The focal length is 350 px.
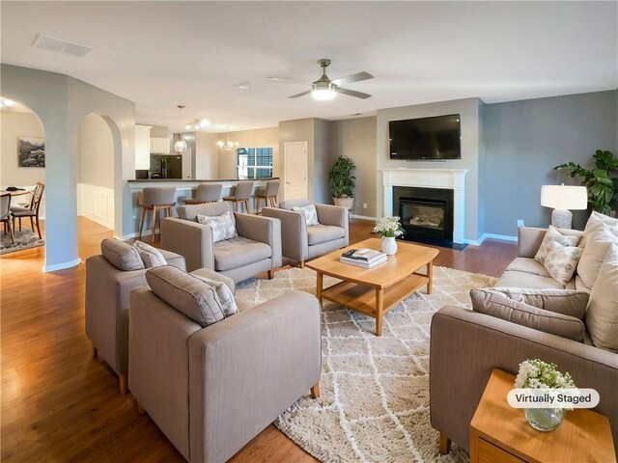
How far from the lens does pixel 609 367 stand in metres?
1.18

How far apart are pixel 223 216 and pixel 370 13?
8.54ft

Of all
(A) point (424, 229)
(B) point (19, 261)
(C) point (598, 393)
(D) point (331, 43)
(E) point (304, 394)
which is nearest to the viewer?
(C) point (598, 393)

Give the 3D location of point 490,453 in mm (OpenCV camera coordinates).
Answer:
(579, 712, 1126)

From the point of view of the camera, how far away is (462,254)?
5.46 m

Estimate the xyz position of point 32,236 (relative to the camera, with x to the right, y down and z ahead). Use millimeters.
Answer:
(-4858, 93, 6184)

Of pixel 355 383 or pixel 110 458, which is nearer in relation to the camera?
pixel 110 458

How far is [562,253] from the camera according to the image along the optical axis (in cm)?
284

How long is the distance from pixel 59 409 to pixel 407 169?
605 cm

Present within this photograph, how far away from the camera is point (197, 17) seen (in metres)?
2.74

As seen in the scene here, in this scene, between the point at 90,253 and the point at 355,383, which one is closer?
the point at 355,383

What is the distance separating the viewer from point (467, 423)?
149cm

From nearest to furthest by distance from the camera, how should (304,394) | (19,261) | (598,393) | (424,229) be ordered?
(598,393)
(304,394)
(19,261)
(424,229)

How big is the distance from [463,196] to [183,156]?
884 cm

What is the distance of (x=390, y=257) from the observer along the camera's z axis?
11.5ft

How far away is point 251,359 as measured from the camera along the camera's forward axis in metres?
1.55

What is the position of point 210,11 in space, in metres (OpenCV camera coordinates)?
(-0.74, -1.64, 2.62)

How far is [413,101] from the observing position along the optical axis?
19.9 ft

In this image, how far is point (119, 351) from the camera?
205 cm

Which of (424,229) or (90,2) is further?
(424,229)

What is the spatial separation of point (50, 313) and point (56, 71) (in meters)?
2.93

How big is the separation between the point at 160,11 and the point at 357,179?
6313 mm

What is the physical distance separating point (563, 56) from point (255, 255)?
3820 mm
